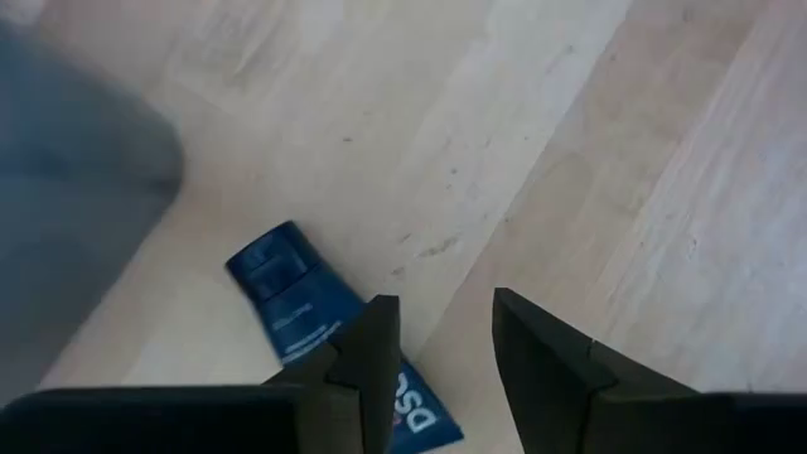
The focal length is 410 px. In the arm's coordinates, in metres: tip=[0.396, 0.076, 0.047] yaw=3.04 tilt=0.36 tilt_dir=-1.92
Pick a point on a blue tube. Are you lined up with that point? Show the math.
Blue tube: at (298, 303)
Spot straight below the gripper: (420, 279)
Error right in the picture ≈ -0.045 m
Error up in the picture ≈ -0.005 m
Picture right, in the arm's axes = (cos(yaw), sin(yaw)) = (cos(3.04), sin(3.04)) = (-0.995, 0.101)
Picture up, in the arm's axes = (-sin(yaw), cos(yaw)) = (-0.101, -0.995)
Move = error right × picture right + error up × picture up = -0.045 × (-0.995, 0.101) + (-0.005) × (-0.101, -0.995) = (0.045, 0.000) m
New position = tip + move = (0.396, 0.076) + (0.045, 0.000) = (0.441, 0.076) m
Length of the move = √(0.045² + 0.000²) = 0.045 m
Lined up (within 0.02 m)? 0.045 ≥ 0.02, so no
